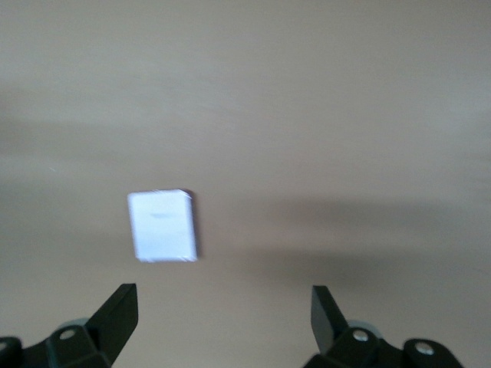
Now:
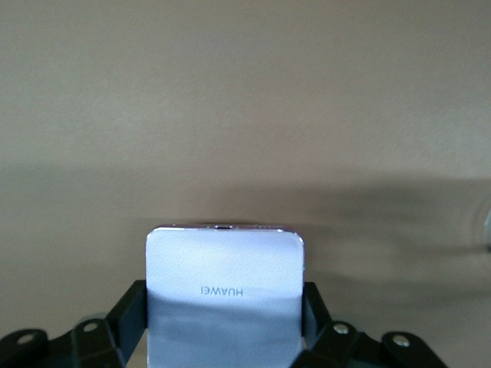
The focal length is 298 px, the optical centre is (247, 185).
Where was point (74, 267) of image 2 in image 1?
[363, 168]
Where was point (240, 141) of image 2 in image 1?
[460, 97]
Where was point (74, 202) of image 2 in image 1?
[366, 132]
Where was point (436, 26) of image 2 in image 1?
out of view
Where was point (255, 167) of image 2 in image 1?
[467, 111]
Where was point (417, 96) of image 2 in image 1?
out of view
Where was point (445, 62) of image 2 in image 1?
out of view
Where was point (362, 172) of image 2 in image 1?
out of view
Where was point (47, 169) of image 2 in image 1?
[351, 115]
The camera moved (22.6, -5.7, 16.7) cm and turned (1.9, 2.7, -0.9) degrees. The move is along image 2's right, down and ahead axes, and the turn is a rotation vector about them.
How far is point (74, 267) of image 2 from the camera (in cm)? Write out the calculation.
Match in image 1: (363, 168)
Lens distortion: small
With the camera's turn undone = (363, 168) rotated by (-1.9, -2.7, 0.9) degrees = (347, 180)
Disparity in x = 347 - 74 = 273 px
Pixels from centre = 347 - 247 = 100 px
Depth = (focal length * move right - pixels from centre * move ahead) / disparity = (298 * 22.6 - 100 * 16.7) / 273 = (6734.8 - 1670) / 273 = 5064.8 / 273 = 18.6 cm
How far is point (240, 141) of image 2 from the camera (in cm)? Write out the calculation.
Match in image 1: (460, 97)
Lens distortion: small
With the camera's turn undone = (460, 97) rotated by (-1.9, -2.7, 0.9) degrees = (439, 113)
Disparity in x = 439 - 240 = 199 px
Pixels from centre = 439 - 247 = 192 px
Depth = (focal length * move right - pixels from centre * move ahead) / disparity = (298 * 22.6 - 192 * 16.7) / 199 = (6734.8 - 3206.4) / 199 = 3528.4 / 199 = 17.7 cm
